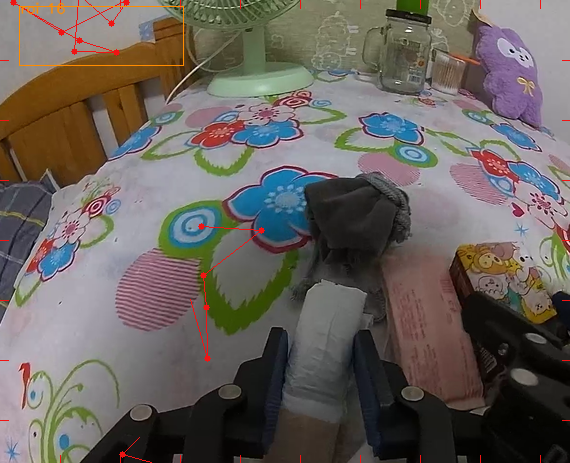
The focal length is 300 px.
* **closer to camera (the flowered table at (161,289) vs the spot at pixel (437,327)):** the spot at pixel (437,327)
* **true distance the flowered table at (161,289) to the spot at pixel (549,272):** 10.2 in
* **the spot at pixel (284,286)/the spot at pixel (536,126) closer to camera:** the spot at pixel (284,286)
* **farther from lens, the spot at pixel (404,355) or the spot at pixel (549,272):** the spot at pixel (549,272)
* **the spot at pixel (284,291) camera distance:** 6.0 in
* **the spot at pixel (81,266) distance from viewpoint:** 6.8 in
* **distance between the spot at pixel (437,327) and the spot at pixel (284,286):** 3.2 in
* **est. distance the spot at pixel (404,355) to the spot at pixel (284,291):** 2.7 in
